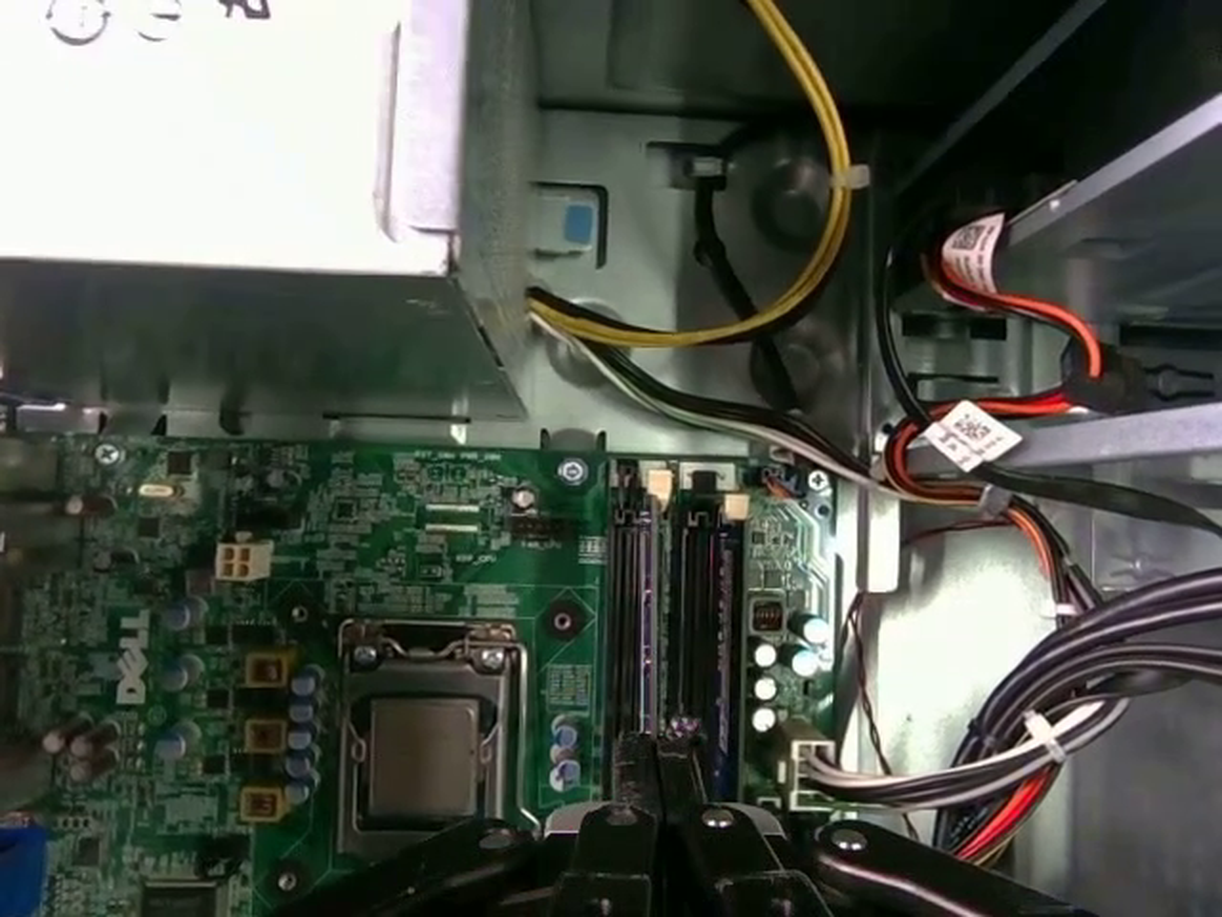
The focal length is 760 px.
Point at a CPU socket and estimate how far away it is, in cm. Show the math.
Pixel: (434, 692)
Endpoints: (342, 740), (510, 740)
Size in pixels = 510 - 342 = 168 px
Real size ≈ 4.7 cm
Distance = focal length · real size / size in pixels = 760 · 4.7 / 168 = 21.3 cm
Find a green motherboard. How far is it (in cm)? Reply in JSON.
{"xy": [291, 658], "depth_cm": 21.6}
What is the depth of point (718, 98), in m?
0.228
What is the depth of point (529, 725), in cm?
21.9
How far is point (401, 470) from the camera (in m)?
0.221
